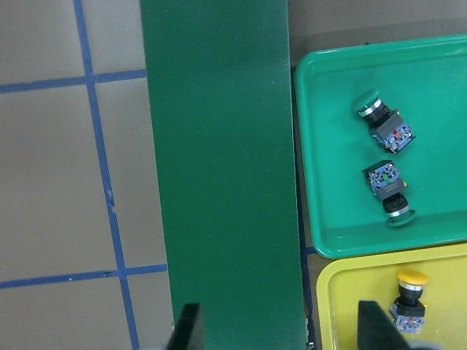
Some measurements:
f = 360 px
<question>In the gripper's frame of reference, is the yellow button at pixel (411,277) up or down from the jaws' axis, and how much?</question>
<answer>0.089 m down</answer>
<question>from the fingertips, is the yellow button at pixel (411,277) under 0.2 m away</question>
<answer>No</answer>
